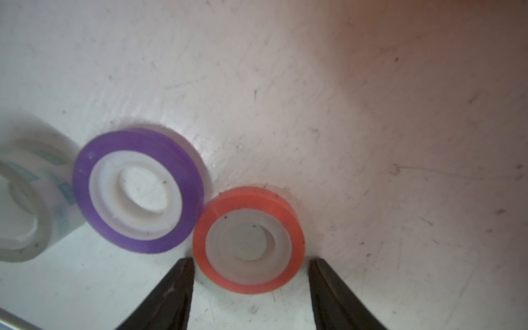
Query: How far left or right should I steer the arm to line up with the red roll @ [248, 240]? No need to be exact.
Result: 5 mm left
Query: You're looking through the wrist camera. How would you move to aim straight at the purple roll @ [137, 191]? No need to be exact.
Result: 58 mm left; 38 mm up
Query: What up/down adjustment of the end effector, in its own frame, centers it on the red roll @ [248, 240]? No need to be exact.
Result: 13 mm up
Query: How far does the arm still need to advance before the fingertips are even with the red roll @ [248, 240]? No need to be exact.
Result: 6 mm
